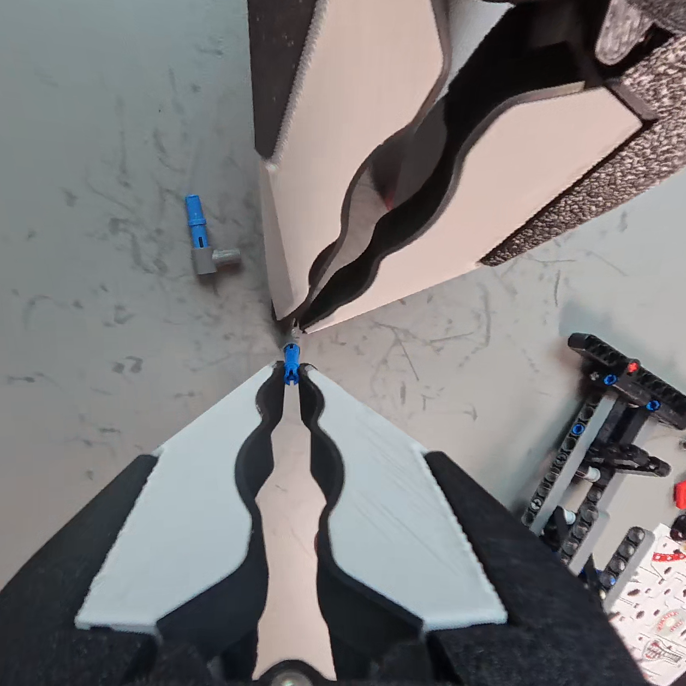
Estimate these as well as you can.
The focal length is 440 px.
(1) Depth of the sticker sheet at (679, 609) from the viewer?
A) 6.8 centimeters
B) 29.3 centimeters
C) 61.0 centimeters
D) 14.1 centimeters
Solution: B) 29.3 centimeters
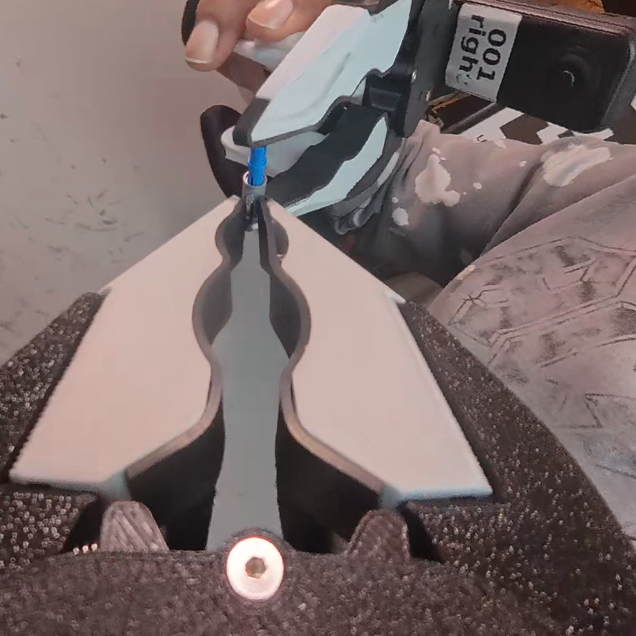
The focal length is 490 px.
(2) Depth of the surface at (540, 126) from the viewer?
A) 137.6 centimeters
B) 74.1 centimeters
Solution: B) 74.1 centimeters
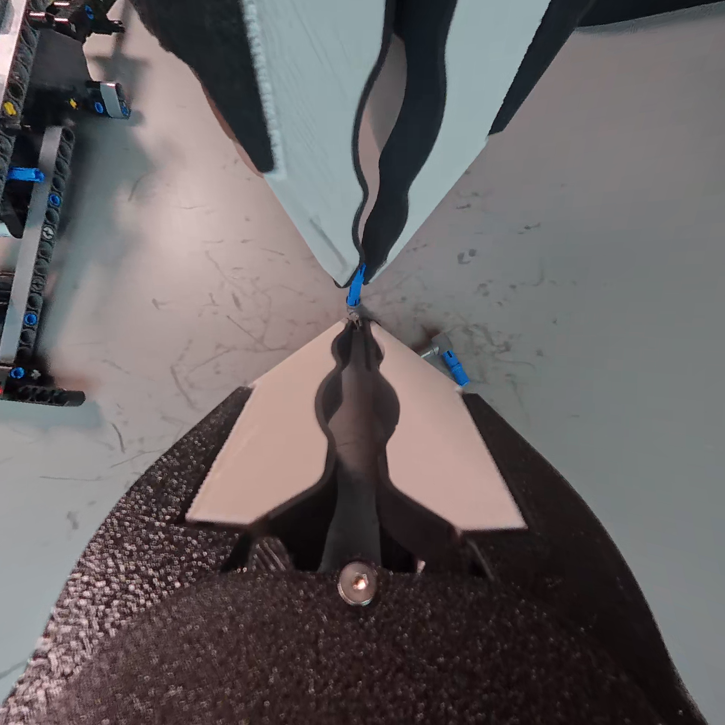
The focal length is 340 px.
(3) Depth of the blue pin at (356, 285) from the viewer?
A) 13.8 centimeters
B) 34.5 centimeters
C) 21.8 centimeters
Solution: A) 13.8 centimeters
